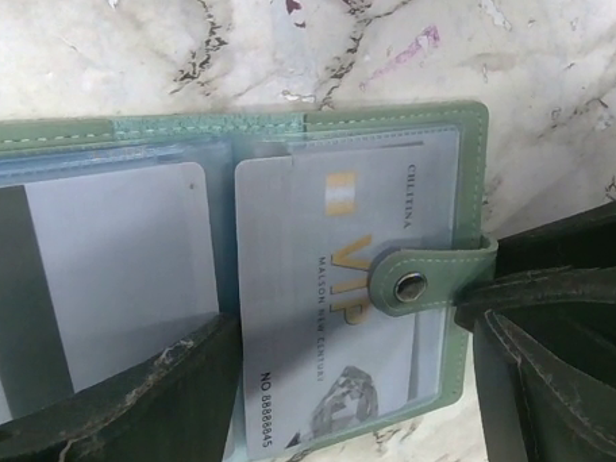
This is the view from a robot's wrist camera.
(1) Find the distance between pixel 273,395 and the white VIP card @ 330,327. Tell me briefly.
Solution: Roughly 0.025 m in a straight line.
